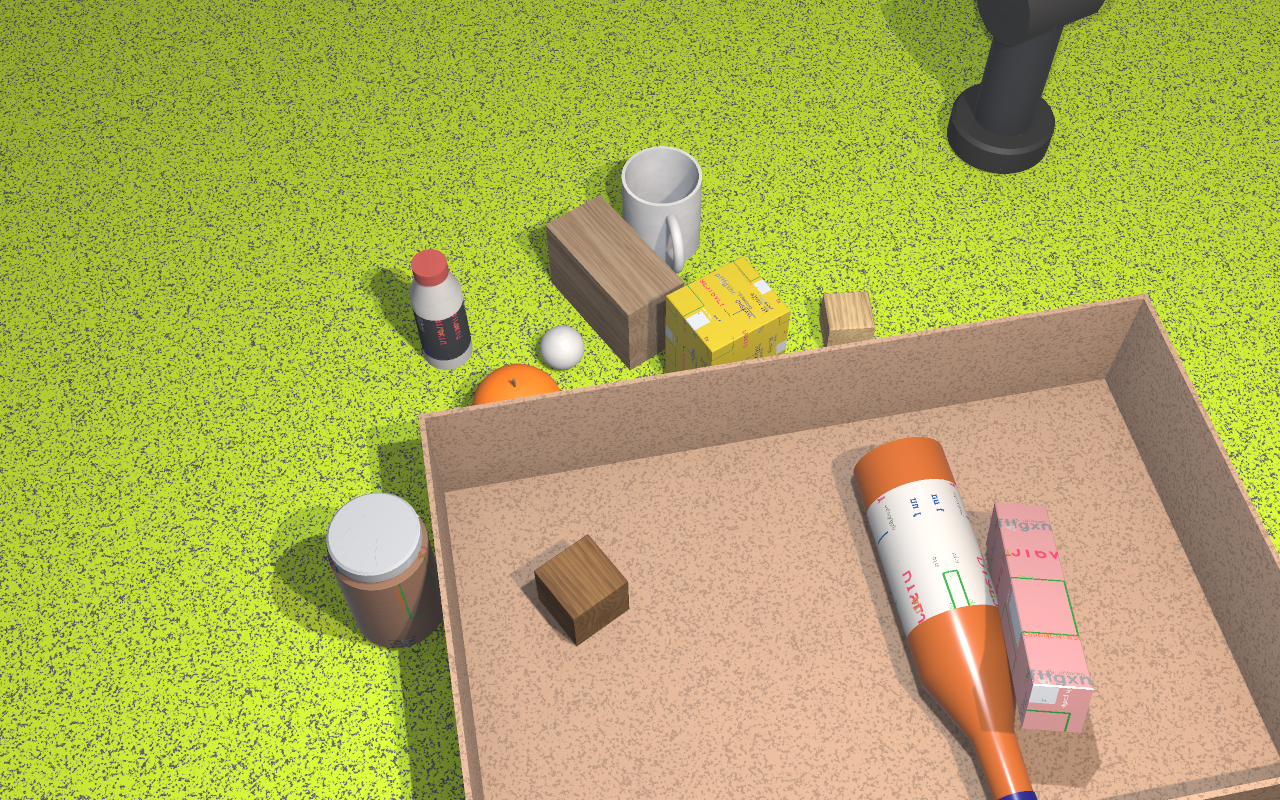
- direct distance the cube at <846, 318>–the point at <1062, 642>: 37.6 centimeters
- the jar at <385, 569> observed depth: 97.4 centimeters
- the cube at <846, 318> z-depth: 120.5 centimeters
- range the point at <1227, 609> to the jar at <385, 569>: 64.9 centimeters
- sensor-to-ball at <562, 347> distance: 119.7 centimeters
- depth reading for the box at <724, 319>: 110.7 centimeters
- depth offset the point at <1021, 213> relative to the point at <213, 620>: 22.7 centimeters
